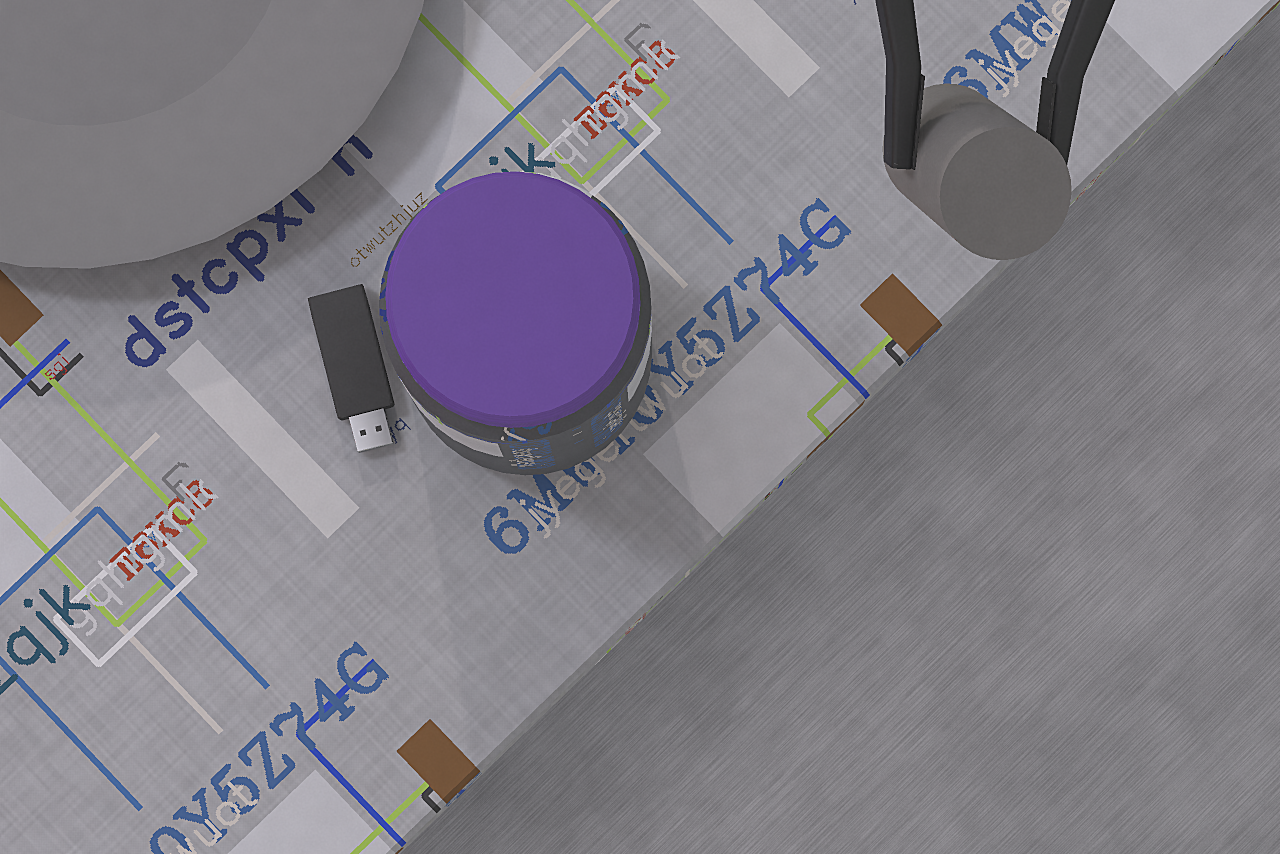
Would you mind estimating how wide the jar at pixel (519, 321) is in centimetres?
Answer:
8.1 centimeters
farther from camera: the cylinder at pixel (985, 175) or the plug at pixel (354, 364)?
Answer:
the plug
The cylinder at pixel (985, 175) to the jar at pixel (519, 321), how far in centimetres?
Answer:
25.5 centimeters
